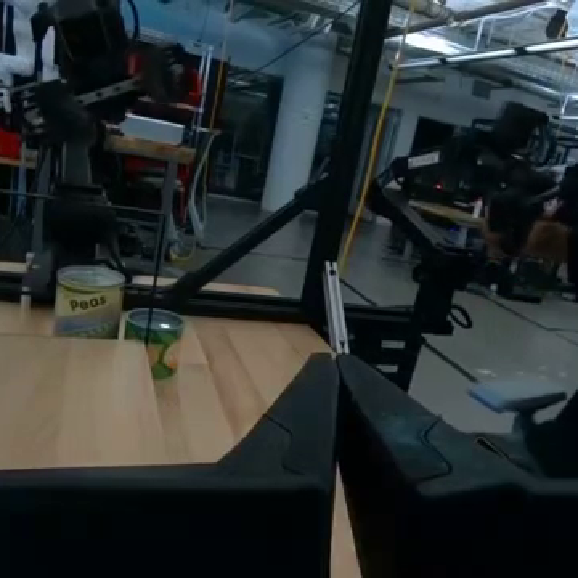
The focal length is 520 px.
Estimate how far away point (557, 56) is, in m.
4.89
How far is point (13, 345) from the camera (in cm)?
46.7
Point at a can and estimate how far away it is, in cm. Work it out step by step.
Pixel: (87, 286)
Endpoints: (57, 299), (121, 302)
Apparent size = √((121 - 57)² + (302 - 299)²) = 64 px
Real size ≈ 6.4 cm
Distance = focal length × real size / apparent size = 520 × 6.4 / 64 = 52.0 cm
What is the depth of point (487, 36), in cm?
492.7
